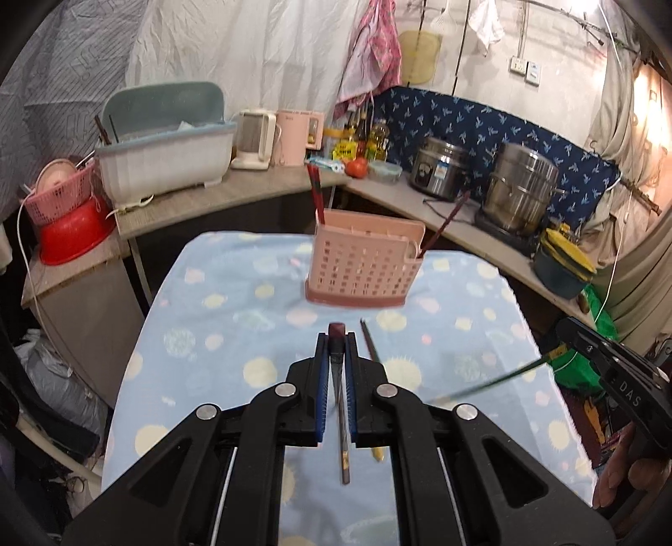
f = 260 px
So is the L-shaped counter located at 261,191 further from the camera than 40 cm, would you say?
yes
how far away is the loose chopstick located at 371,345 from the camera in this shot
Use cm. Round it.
38 cm.
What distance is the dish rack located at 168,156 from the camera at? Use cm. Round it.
Looks like 49 cm.
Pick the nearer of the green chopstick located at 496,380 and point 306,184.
Closer: the green chopstick located at 496,380
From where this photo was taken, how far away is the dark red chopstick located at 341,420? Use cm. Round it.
Roughly 28 cm from the viewpoint.
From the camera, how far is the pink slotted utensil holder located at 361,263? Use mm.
Depth: 398 mm.
